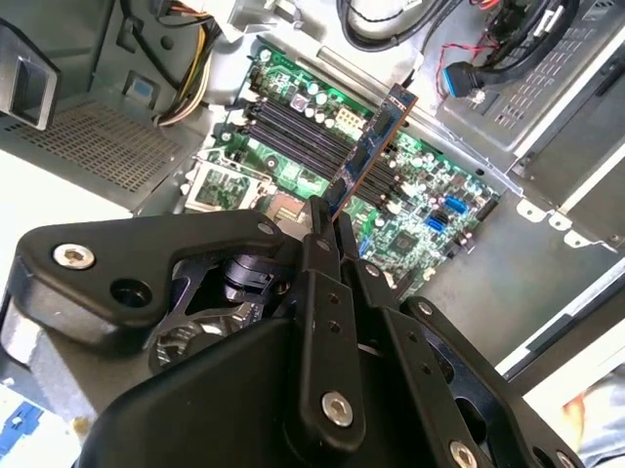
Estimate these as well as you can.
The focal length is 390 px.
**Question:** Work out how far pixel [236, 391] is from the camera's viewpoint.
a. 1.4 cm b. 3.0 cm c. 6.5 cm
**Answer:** c

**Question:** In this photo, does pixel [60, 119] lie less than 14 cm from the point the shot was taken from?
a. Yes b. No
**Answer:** b

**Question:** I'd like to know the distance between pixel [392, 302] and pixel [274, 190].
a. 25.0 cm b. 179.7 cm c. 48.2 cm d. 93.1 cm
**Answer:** a

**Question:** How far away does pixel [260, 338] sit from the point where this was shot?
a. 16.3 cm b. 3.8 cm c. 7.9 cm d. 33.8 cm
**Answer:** c

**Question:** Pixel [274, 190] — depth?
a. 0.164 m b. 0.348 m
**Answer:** b

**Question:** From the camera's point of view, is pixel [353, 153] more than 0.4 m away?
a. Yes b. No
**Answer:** b

